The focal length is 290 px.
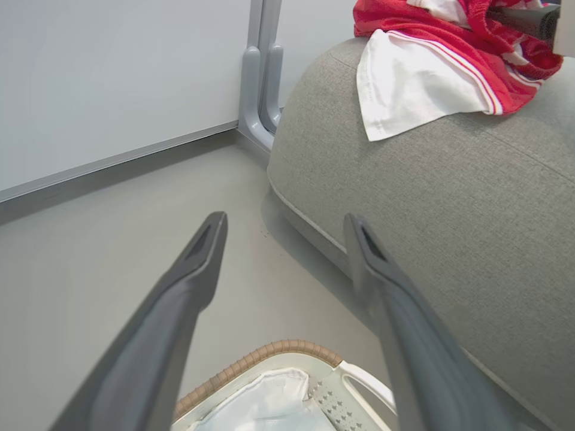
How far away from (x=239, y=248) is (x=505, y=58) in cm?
47.5

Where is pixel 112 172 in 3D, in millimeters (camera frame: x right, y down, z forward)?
(-383, -95, 621)

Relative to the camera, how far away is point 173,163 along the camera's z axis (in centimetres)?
68.6

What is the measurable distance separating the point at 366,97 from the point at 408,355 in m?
0.320

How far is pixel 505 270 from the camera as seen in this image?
0.284 meters

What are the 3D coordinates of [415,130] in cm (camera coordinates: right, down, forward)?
(13.6, -9.0, 31.4)

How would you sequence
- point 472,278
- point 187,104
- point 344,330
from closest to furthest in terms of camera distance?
point 472,278, point 344,330, point 187,104

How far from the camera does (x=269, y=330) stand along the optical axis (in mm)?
457

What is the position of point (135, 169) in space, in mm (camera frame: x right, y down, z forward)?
(-344, -104, 644)

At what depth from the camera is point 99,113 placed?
482 mm

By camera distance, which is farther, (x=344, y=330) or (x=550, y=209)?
(x=344, y=330)

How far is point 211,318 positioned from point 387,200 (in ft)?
1.034

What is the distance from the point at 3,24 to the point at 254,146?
1.720 ft

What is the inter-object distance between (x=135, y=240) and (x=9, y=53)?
319 mm

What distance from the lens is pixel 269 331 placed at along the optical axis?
456 millimetres

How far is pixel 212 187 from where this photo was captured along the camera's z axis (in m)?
0.658

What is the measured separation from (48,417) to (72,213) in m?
0.350

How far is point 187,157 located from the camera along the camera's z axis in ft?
2.342

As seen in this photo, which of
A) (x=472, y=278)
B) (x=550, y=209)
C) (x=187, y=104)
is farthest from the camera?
(x=187, y=104)

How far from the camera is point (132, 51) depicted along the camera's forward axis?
0.461m

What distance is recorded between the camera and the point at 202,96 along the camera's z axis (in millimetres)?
605

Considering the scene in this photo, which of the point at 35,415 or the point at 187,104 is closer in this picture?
the point at 35,415
